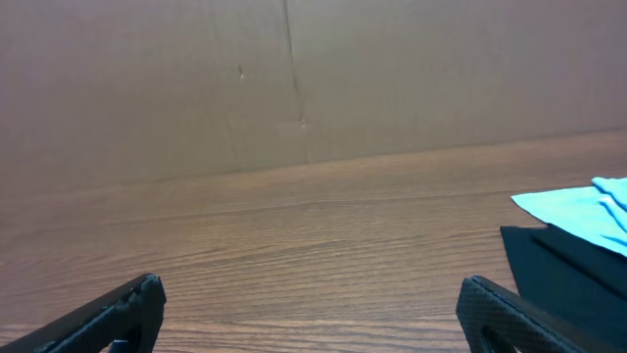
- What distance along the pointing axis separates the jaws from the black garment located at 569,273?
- Still 16.4 centimeters.
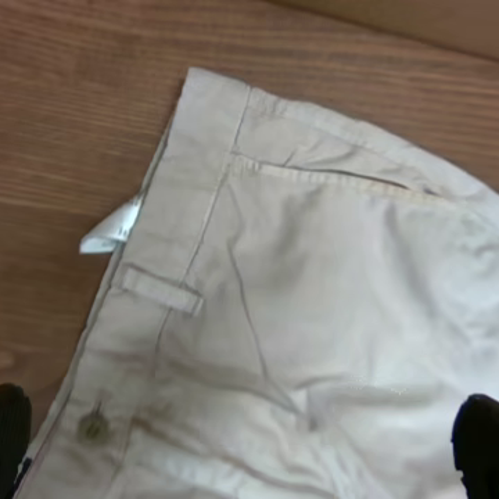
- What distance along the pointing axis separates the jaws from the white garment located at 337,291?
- Still 18.4 centimeters.
